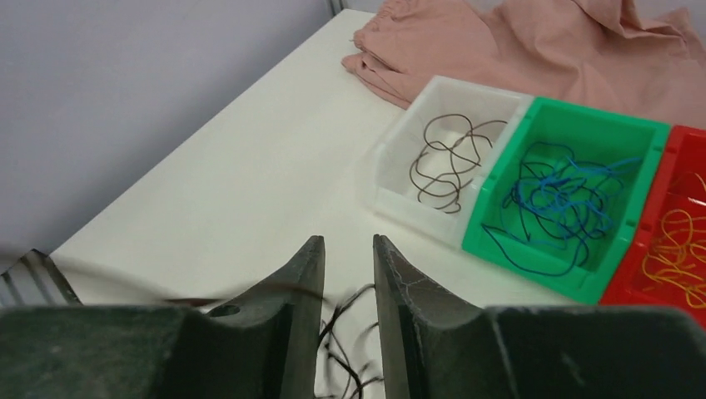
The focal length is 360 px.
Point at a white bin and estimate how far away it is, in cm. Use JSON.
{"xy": [449, 96], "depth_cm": 44.2}
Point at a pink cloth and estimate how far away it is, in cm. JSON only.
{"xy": [569, 50], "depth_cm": 48.5}
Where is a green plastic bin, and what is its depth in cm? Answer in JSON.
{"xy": [609, 137], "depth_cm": 35.9}
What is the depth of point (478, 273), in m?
0.367
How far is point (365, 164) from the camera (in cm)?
49.1
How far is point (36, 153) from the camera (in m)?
0.500
